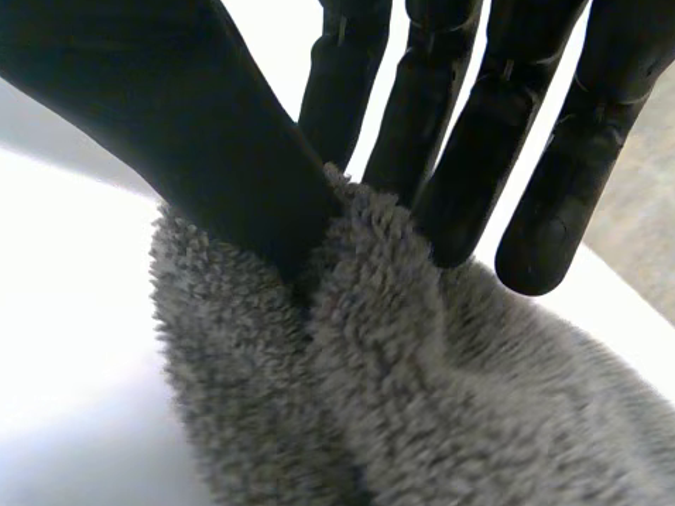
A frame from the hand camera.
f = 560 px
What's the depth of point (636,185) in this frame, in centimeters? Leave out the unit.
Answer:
74.6
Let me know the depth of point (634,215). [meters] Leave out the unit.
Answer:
0.736
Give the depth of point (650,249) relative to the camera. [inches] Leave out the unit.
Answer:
27.8
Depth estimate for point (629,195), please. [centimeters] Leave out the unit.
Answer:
75.2
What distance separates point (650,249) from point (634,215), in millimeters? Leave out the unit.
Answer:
55
